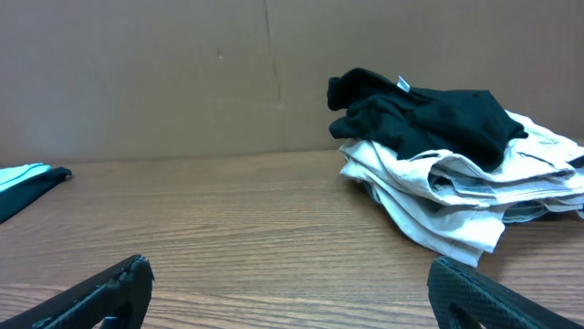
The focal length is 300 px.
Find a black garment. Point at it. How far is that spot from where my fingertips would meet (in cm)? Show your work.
Where the fingertips would meet: pixel (288, 272), depth ~ 9.5 cm
Black garment: pixel (421, 120), depth ~ 33.8 cm
Ahead = object depth - fingertip depth = 33.8 - 9.5 = 24.3 cm
Right of the fingertips ~ 15.1 cm
Down from the fingertips ~ -8.4 cm
Straight-line distance = sqrt(ahead**2 + right**2 + down**2) = sqrt(24.3**2 + 15.1**2 + (-8.4)**2) = 29.8 cm
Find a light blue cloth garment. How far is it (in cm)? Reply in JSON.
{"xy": [15, 175], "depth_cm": 68.2}
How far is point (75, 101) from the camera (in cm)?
65.6
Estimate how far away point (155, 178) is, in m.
0.615
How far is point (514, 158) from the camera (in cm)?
32.2
